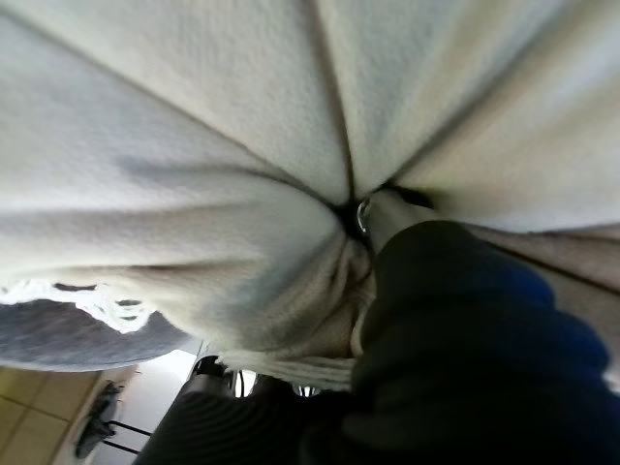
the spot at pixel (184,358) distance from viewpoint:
148 centimetres.
